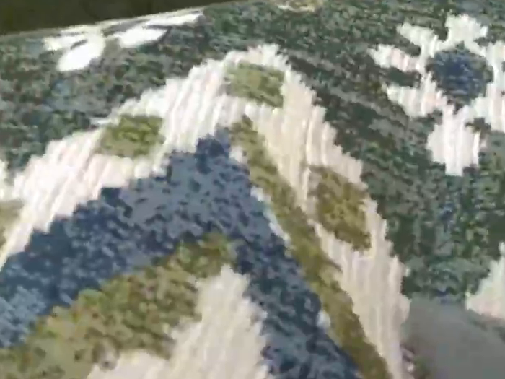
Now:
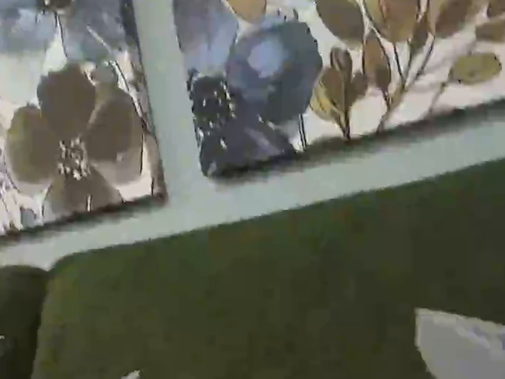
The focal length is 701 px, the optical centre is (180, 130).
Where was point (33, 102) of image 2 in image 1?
out of view
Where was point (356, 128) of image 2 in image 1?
out of view
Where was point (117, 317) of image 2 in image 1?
out of view
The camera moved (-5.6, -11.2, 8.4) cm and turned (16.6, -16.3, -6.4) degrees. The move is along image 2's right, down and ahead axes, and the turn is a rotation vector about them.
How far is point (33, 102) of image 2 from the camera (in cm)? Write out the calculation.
In image 1: out of view, so can't triangulate
Depth ≈ 135.0 cm
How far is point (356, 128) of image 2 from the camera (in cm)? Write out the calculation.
In image 1: out of view, so can't triangulate
Depth ≈ 103.7 cm
